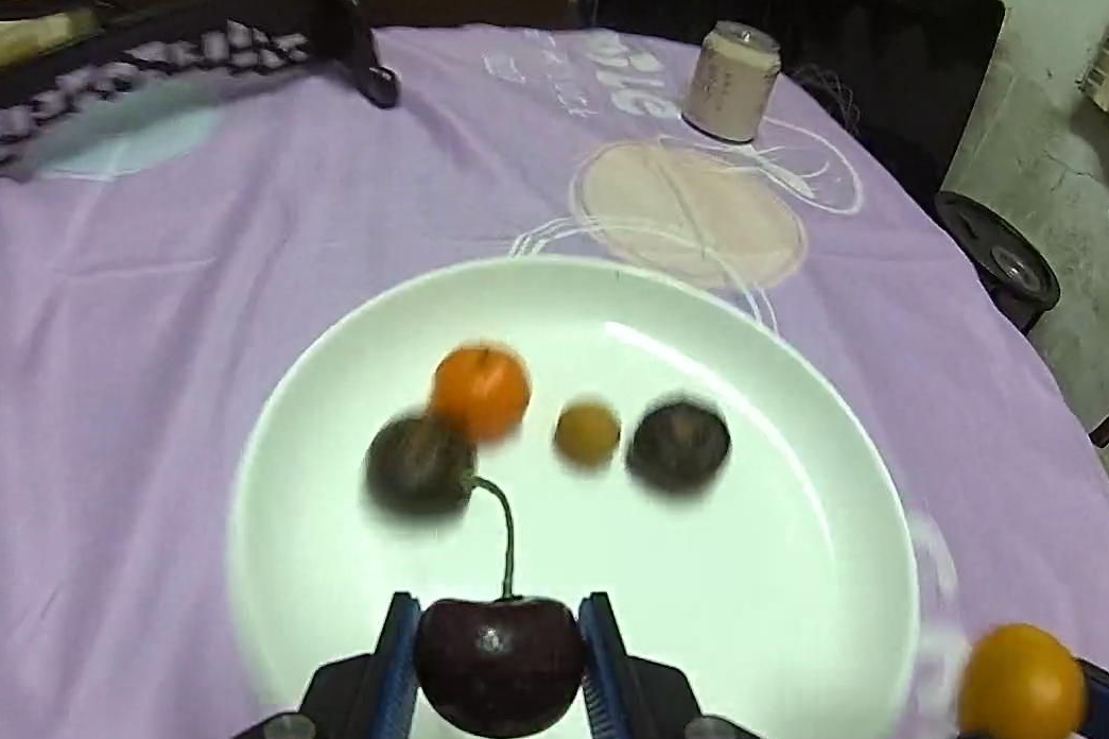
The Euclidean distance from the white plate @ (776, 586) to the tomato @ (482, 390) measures 14.0 cm.
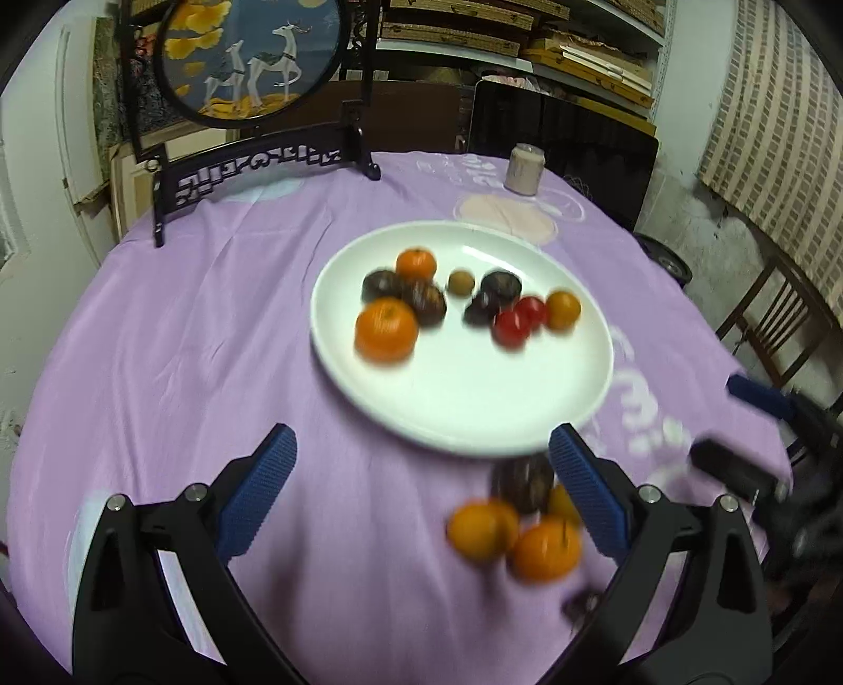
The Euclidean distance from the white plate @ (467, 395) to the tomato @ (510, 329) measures 6.5 cm.
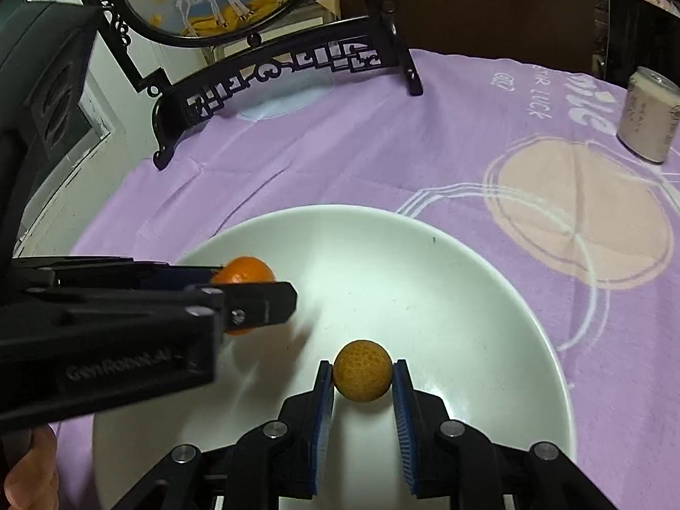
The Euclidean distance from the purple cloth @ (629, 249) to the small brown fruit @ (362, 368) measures 19.2 cm.
